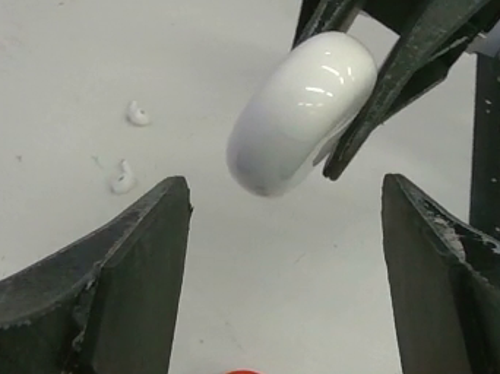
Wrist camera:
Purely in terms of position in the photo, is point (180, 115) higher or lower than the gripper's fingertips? Higher
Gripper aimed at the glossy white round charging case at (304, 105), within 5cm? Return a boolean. True
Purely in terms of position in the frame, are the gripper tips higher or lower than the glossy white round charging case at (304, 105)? Lower
